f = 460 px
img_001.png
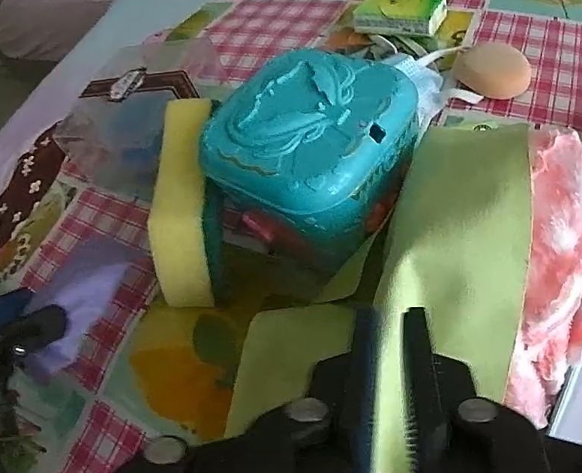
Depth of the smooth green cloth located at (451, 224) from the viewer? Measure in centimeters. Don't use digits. fourteen centimetres
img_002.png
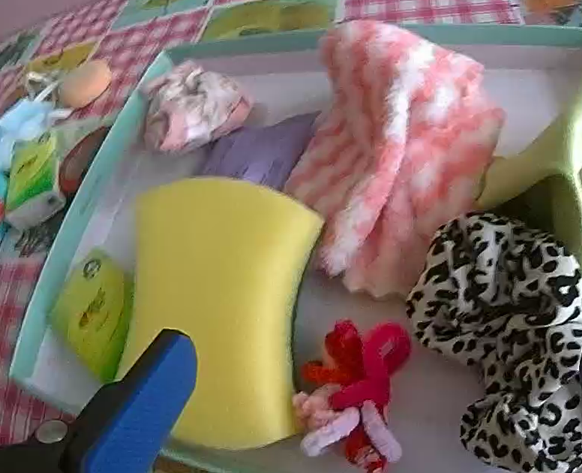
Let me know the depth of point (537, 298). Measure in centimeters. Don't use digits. thirteen centimetres
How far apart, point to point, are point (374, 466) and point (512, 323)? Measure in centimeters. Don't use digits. seven centimetres
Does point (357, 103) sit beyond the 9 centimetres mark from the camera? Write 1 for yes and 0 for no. 1
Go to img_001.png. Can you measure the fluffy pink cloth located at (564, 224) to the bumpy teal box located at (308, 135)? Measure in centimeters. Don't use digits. ten centimetres
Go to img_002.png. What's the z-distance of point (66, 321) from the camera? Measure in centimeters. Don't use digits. twenty-one centimetres
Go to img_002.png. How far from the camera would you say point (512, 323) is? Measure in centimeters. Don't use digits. thirteen centimetres
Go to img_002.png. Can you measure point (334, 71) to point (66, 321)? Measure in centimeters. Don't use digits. seventeen centimetres
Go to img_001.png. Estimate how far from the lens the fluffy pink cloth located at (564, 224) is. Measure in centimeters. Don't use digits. fourteen centimetres
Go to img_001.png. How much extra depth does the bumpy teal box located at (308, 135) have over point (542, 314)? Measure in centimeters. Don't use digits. four centimetres
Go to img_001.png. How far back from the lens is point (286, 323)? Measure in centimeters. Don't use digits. nineteen centimetres
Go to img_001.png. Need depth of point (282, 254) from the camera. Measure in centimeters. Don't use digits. twenty-five centimetres
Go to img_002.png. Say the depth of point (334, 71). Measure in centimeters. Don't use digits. nineteen centimetres
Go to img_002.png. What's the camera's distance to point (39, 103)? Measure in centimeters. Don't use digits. thirty-five centimetres
